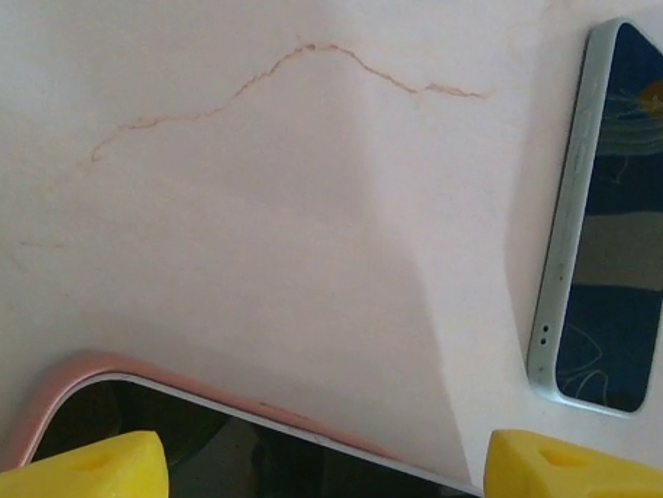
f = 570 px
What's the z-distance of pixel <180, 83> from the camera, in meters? 0.127
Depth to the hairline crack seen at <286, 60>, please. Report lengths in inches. 5.7
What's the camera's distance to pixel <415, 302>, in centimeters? 17.2
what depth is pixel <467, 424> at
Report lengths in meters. 0.187
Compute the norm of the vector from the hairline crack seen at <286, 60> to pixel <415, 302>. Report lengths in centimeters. 7.9
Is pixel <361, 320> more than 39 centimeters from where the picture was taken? No
